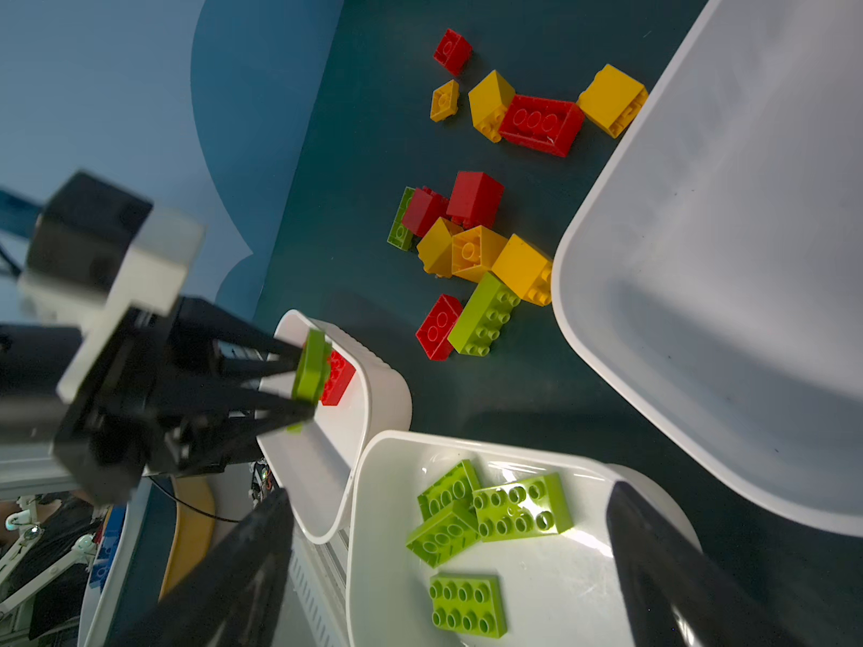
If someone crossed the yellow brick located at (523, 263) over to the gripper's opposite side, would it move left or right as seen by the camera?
left
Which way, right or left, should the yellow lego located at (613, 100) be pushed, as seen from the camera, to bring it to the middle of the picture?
left
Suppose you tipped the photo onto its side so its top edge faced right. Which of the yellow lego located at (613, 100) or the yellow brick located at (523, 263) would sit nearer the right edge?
the yellow lego
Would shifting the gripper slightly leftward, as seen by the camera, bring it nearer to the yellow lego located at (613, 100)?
no
